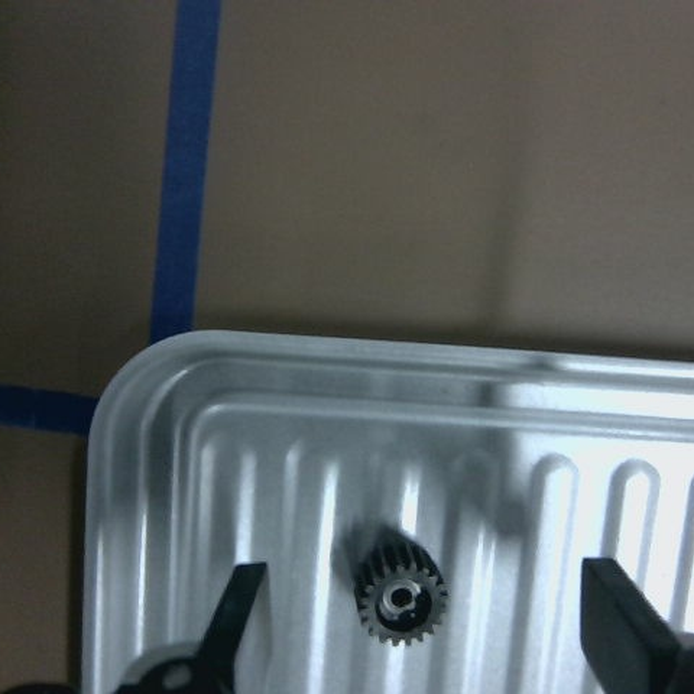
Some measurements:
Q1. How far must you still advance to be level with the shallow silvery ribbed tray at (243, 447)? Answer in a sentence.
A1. For the fingertips to be even with the shallow silvery ribbed tray at (243, 447), the arm must advance 0.2 in.

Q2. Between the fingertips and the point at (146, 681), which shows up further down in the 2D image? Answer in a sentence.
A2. The point at (146, 681) is further down in the 2D image.

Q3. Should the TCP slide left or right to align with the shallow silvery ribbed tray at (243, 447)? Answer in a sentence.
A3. The shallow silvery ribbed tray at (243, 447) is positioned to the gripper's left.

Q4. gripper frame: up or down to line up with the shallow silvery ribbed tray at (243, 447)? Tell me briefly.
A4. Shift up.

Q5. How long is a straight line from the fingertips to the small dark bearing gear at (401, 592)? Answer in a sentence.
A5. The straight-line distance between the gripper tips and the small dark bearing gear at (401, 592) is 0.2 in.

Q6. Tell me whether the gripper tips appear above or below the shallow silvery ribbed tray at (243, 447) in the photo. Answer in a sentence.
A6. In the photo, the gripper tips are below the shallow silvery ribbed tray at (243, 447).

